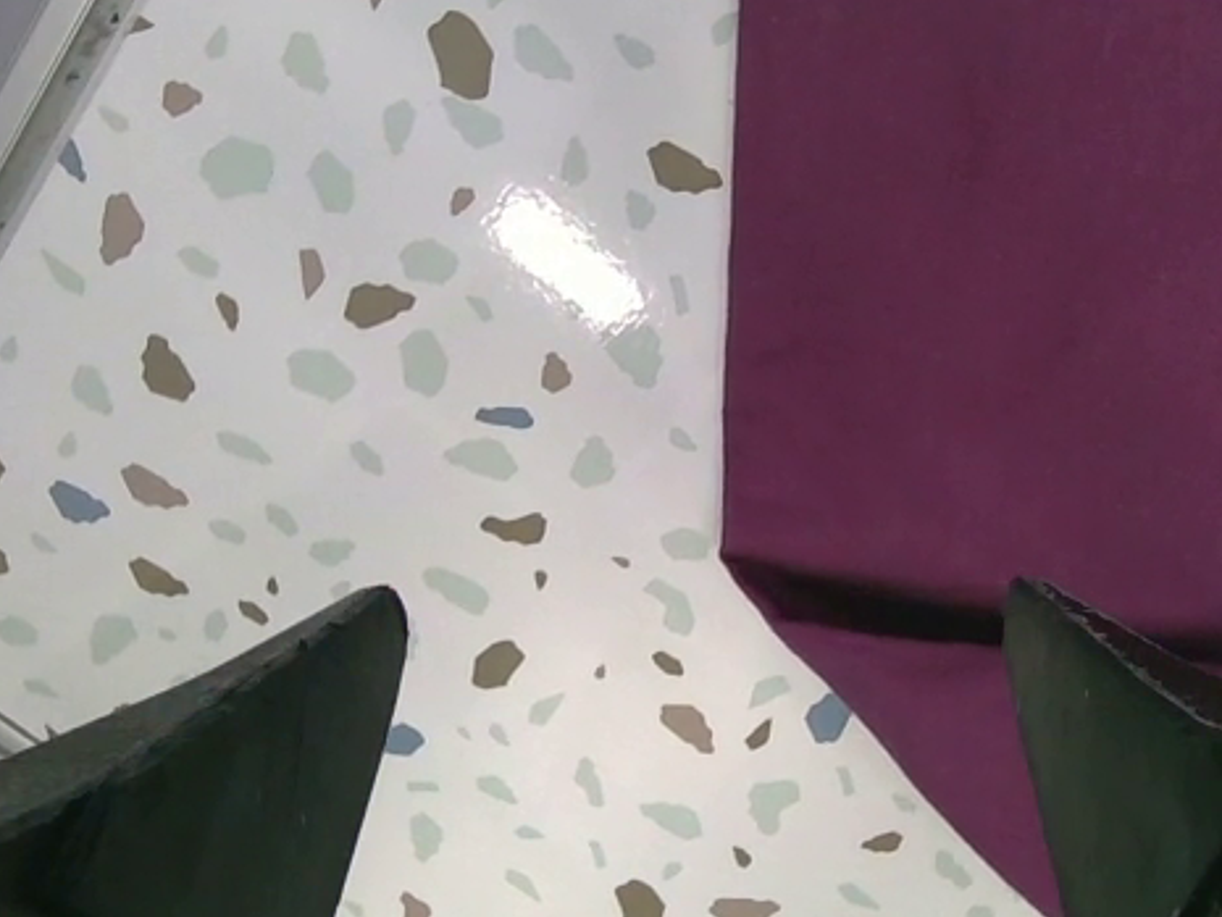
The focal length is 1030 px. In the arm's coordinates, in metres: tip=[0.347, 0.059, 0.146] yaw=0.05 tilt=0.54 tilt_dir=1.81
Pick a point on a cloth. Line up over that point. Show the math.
Cloth: pixel (1160, 161)
Going straight down, the gripper lands at: (778, 375)
Error right in the image ≈ 0.092 m
Error up in the image ≈ 0.056 m
Image right, in the arm's axes = (cos(yaw), sin(yaw)) = (cos(0.05), sin(0.05)) = (0.999, 0.050)
Image up, in the arm's axes = (-sin(yaw), cos(yaw)) = (-0.050, 0.999)
Move = error right * image right + error up * image up = 0.092 * (0.999, 0.050) + 0.056 * (-0.050, 0.999) = (0.089, 0.061) m
Target = tip + move = (0.347, 0.059) + (0.089, 0.061) = (0.436, 0.120) m
Distance to move = sqrt(0.089^2 + 0.061^2) = 0.108 m
Lined up to begin with (within 0.02 m)? 0.108 >= 0.02, so no
